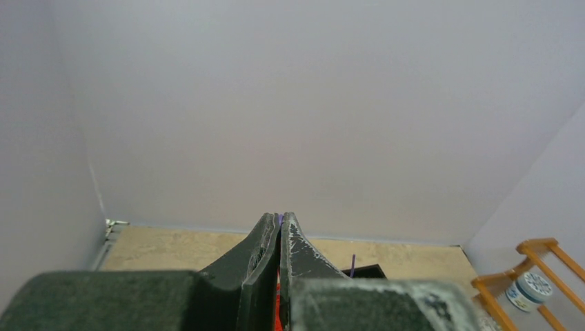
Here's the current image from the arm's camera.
Q: Less than 16 centimeters between the lens and the spot at column 224, row 268? Yes or no?
A: yes
Q: Please tell me the depth of the spot at column 458, row 204 as seen from the camera. Report lengths in centimeters.
A: 92.3 centimeters
Q: Find which of the spot at column 74, row 78 and the spot at column 257, row 267 lies farther from the camera.
A: the spot at column 74, row 78
Q: What's the depth of the spot at column 98, row 92 in this frame (centimeters)?
A: 62.2 centimeters
Q: Seen from the camera, which is farther off, the spot at column 14, row 190 or the spot at column 319, row 242?
A: the spot at column 319, row 242
Q: Next, the distance between the spot at column 98, row 92 and the spot at column 257, row 267. Report lengths in centimeters.
A: 70.6 centimeters
